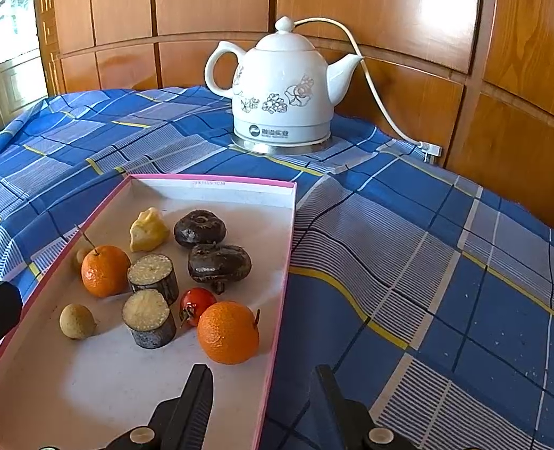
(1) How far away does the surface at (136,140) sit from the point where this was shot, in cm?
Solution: 47.3 centimeters
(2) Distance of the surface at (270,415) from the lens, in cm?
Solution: 16.0 centimeters
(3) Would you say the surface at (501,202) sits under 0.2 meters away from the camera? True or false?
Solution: False
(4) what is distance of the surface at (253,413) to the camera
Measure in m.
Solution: 0.167 meters
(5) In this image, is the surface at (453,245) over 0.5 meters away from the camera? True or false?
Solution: False
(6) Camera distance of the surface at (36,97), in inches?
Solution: 118.7 inches
